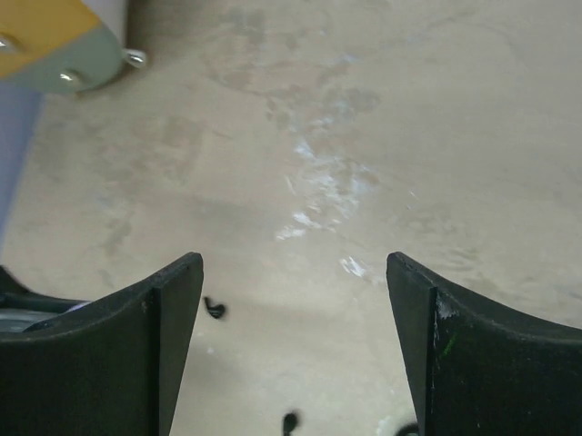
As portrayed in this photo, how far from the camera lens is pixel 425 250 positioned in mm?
303

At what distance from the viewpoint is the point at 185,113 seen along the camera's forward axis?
1.493 ft

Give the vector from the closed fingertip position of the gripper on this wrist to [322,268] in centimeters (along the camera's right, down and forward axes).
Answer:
(2.5, 2.8, 19.1)

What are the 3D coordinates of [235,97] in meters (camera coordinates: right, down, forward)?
(-0.073, -0.148, 0.422)

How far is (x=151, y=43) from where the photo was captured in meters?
0.509

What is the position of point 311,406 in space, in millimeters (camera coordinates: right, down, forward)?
(13, 168, 325)

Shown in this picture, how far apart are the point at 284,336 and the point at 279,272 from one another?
0.063 meters

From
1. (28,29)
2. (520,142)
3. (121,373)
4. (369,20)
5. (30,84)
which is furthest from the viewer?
(30,84)

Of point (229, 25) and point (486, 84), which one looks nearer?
point (486, 84)

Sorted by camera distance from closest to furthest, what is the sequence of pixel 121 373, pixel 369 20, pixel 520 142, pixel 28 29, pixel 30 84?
pixel 121 373 → pixel 520 142 → pixel 369 20 → pixel 28 29 → pixel 30 84

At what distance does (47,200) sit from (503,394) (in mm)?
665

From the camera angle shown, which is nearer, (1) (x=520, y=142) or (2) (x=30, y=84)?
(1) (x=520, y=142)

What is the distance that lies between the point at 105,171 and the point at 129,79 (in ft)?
0.456

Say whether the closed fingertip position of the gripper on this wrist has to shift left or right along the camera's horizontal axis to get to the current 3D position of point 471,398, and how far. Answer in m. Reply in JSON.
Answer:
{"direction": "right", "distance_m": 0.040}

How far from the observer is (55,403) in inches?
2.48

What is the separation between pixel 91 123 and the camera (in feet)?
1.779

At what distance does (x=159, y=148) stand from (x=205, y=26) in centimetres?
17.1

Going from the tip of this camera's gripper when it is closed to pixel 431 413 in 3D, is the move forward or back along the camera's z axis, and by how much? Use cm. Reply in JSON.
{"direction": "back", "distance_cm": 4.8}

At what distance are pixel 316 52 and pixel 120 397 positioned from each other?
0.380 meters

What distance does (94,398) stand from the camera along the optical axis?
72 mm

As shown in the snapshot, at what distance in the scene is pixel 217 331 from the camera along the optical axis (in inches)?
15.05

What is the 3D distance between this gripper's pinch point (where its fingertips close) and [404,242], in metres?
0.188

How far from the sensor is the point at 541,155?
0.276 meters

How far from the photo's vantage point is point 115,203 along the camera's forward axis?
0.488 metres

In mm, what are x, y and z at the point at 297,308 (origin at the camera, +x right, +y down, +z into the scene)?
(1, 83, 346)

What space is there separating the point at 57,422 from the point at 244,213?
1.079 ft

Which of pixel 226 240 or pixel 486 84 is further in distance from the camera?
pixel 226 240
